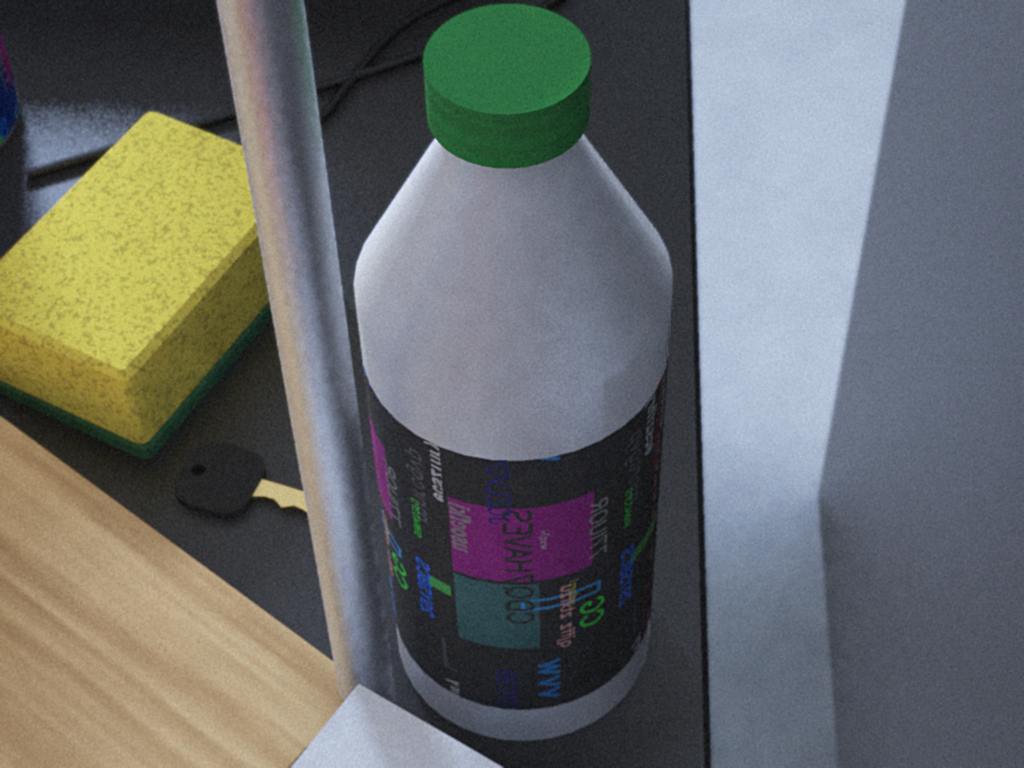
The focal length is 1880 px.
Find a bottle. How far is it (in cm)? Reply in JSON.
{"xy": [516, 388], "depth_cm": 35.8}
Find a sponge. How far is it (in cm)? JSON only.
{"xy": [135, 288], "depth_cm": 51.0}
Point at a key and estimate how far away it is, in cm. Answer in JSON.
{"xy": [230, 483], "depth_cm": 50.9}
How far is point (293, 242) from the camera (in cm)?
32.6
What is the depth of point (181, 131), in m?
0.55
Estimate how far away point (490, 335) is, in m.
0.35
